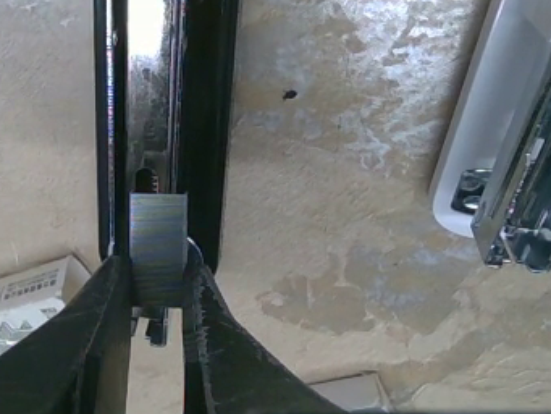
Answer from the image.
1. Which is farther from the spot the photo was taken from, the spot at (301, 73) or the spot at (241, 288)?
The spot at (241, 288)
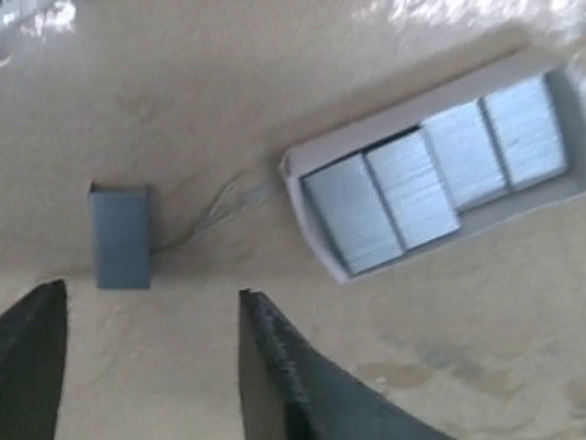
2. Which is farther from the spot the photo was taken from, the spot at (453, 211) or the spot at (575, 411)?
The spot at (575, 411)
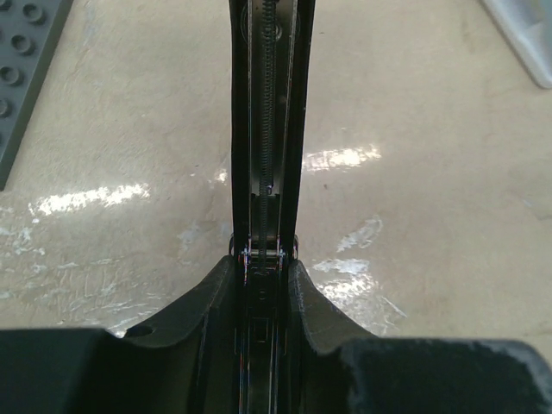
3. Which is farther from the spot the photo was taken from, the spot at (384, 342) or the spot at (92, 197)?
The spot at (92, 197)
